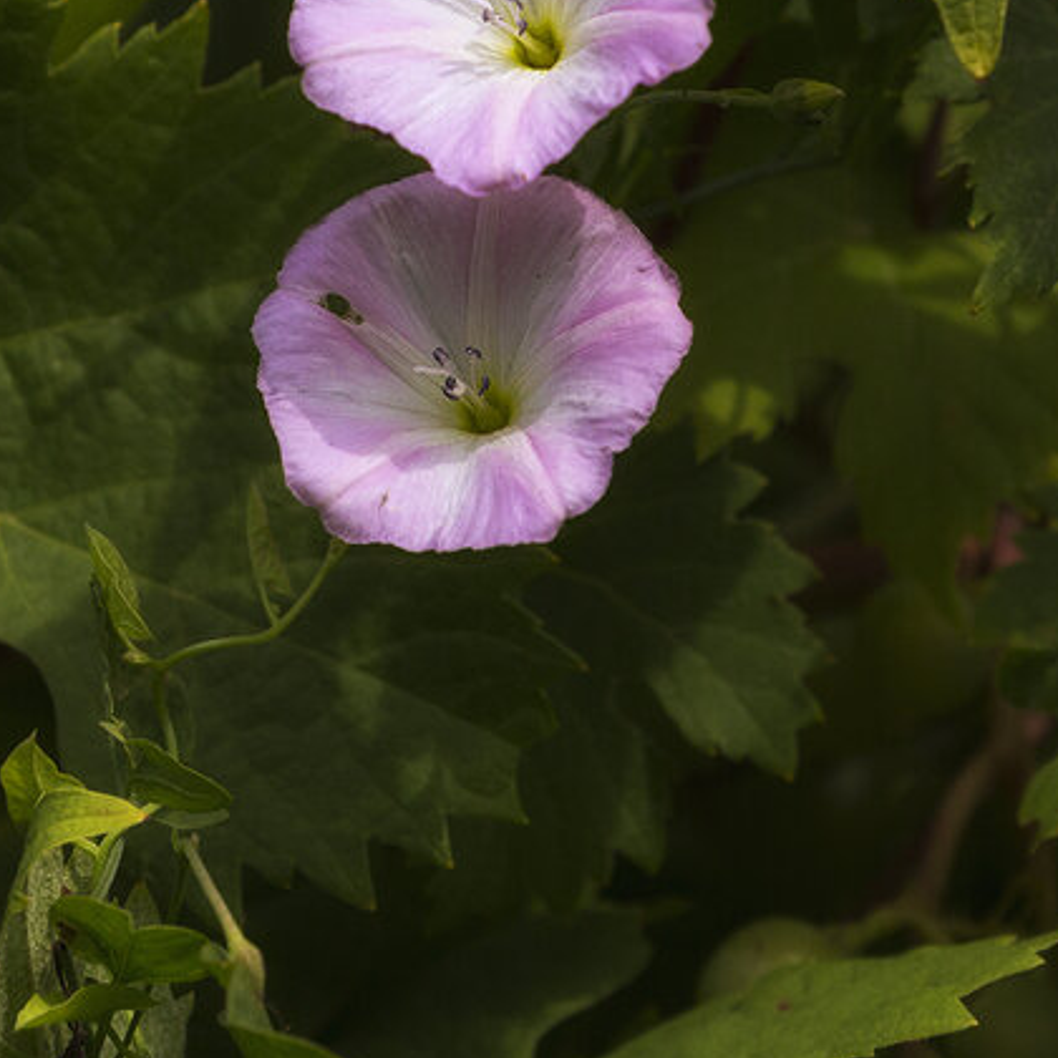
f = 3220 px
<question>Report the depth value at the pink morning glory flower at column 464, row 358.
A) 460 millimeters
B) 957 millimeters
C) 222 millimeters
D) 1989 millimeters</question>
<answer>C) 222 millimeters</answer>
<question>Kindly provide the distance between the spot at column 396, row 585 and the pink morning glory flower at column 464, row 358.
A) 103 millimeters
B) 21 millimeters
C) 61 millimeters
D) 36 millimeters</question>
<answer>D) 36 millimeters</answer>
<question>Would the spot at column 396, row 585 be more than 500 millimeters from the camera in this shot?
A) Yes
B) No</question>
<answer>B) No</answer>
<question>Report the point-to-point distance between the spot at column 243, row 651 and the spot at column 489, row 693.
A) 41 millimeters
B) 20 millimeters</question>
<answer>B) 20 millimeters</answer>
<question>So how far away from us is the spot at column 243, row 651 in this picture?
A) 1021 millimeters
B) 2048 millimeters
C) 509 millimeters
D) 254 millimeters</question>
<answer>D) 254 millimeters</answer>
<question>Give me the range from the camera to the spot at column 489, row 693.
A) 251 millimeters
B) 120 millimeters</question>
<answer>A) 251 millimeters</answer>
